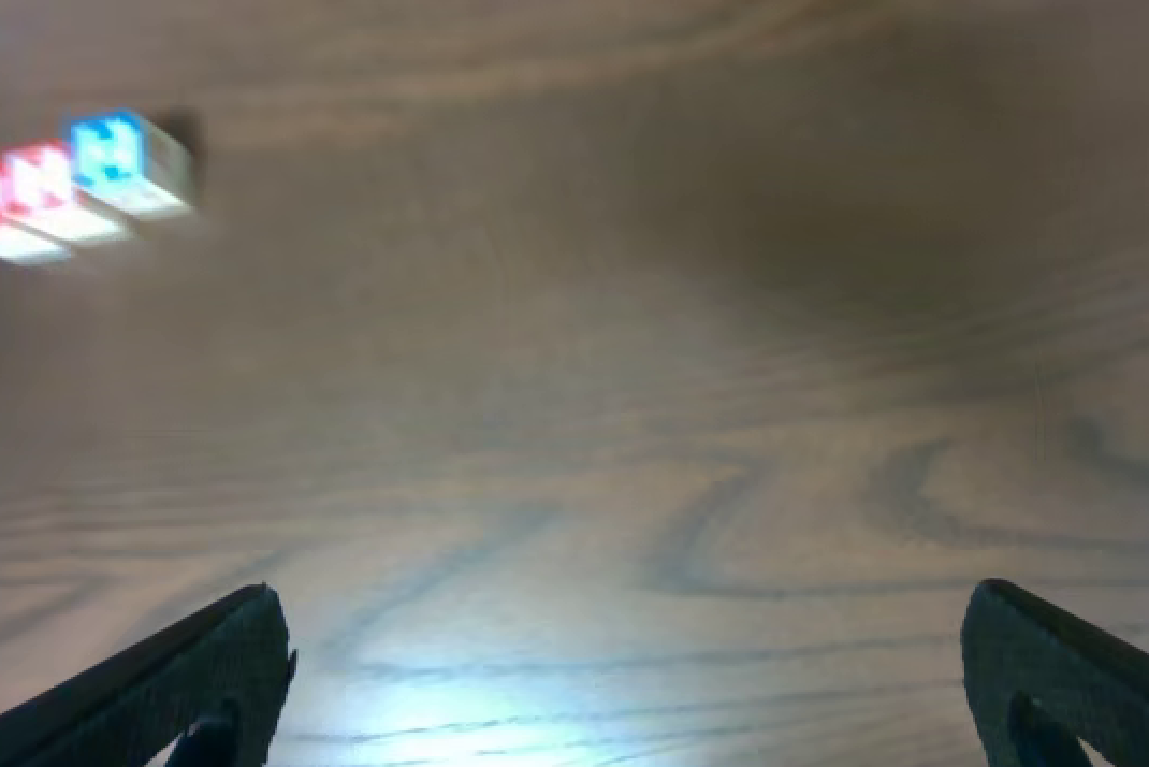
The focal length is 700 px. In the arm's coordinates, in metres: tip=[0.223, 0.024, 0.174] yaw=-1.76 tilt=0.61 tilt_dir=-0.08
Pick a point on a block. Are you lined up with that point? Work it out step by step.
Block: pixel (132, 164)
Going straight down, the gripper lands at: (651, 552)
Gap right in the image ≈ -0.214 m
Gap up in the image ≈ 0.156 m
Image right, in the arm's axes = (cos(yaw), sin(yaw)) = (cos(-1.76), sin(-1.76)) = (-0.188, -0.982)
Image up, in the arm's axes = (-sin(yaw), cos(yaw)) = (0.982, -0.188)
Move = gap right × image right + gap up × image up = -0.214 × (-0.188, -0.982) + 0.156 × (0.982, -0.188) = (0.193, 0.181) m
Goal = tip + move = (0.223, 0.024) + (0.193, 0.181) = (0.416, 0.205) m
Length of the move = √(0.193² + 0.181²) = 0.265 m
Lined up (within 0.02 m)? 0.265 ≥ 0.02, so no
